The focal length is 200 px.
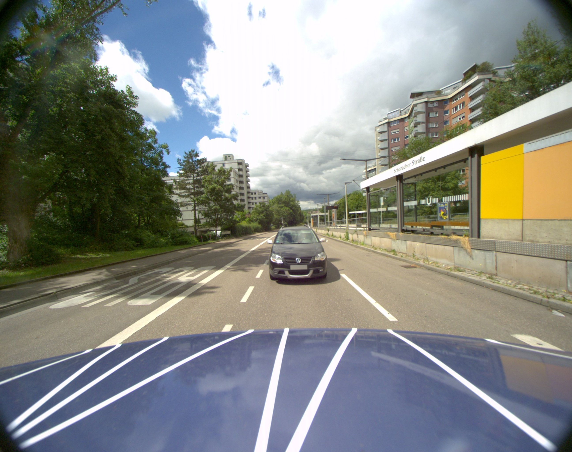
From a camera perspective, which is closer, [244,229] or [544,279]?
[544,279]

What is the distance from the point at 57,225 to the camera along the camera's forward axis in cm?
1468

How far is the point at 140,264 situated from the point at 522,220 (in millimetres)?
12689

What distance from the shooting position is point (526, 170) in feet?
13.3

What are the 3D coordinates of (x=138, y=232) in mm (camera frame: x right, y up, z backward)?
(-12551, -335, -16973)

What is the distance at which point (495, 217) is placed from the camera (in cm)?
470

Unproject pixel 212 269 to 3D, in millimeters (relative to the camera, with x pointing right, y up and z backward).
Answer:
(-3034, -1683, -8172)

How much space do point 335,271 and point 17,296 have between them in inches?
345

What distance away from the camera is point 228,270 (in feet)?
25.4

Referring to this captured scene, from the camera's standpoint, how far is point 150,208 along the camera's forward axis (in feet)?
65.4

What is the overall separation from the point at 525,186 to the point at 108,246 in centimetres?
2003

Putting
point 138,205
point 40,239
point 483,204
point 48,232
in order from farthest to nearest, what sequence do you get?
point 138,205, point 48,232, point 40,239, point 483,204

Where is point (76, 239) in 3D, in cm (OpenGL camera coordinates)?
(-1366, -73, -1301)

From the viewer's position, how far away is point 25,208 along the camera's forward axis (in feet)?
25.9

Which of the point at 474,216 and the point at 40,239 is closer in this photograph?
the point at 474,216

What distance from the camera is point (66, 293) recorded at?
5178 millimetres

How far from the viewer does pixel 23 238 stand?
792 centimetres

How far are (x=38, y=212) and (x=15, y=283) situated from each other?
381cm

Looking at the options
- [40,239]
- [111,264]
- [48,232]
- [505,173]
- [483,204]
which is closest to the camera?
[505,173]

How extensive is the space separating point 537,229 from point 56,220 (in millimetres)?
23839

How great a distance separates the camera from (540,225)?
12.7 feet

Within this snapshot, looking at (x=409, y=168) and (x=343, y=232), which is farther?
(x=343, y=232)

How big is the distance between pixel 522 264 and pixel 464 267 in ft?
4.55
